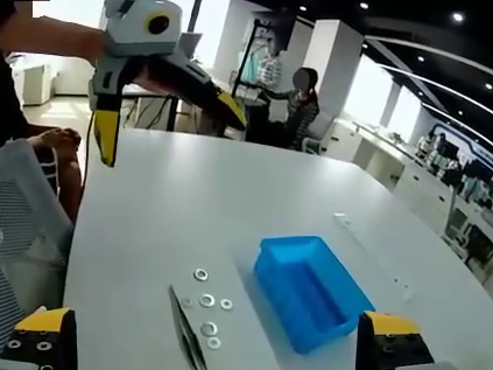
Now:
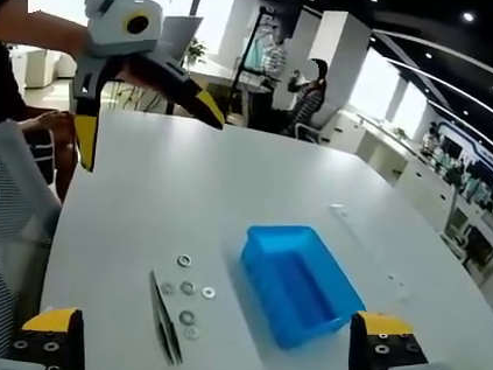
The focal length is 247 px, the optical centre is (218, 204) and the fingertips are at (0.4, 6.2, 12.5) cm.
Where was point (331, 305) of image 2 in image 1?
[342, 310]
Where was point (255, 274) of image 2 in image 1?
[268, 285]
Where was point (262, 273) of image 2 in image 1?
[276, 283]
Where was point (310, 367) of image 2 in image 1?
out of view
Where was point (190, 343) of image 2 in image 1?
[213, 353]
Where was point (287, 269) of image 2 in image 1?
[299, 278]
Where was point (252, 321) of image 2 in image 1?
[269, 329]
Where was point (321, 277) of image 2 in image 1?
[331, 284]
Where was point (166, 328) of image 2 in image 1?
[189, 340]
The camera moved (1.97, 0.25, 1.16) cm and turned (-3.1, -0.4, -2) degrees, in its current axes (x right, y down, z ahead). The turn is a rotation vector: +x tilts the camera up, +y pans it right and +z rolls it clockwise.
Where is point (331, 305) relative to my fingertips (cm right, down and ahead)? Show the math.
Same point in image 1: (342, 310)
Lens distortion: too large to triangulate
Depth ≈ 31.1 cm
Right of the camera ≈ 16.4 cm
Down from the camera ≈ 14.7 cm
Offset = (right, down, depth) − fingertips = (16.4, 14.7, 31.1) − (0.4, 6.2, 12.5) = (16.0, 8.5, 18.6) cm
Would closing now pinch that exact spot? no
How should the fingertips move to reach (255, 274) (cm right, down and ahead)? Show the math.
Same point in image 1: (268, 285)
Lens distortion: too large to triangulate
Depth ≈ 31.4 cm
Right of the camera ≈ 4.9 cm
Down from the camera ≈ 9.3 cm
Offset = (right, down, depth) − fingertips = (4.9, 9.3, 31.4) − (0.4, 6.2, 12.5) = (4.5, 3.1, 18.9) cm
Would closing now pinch that exact spot? no
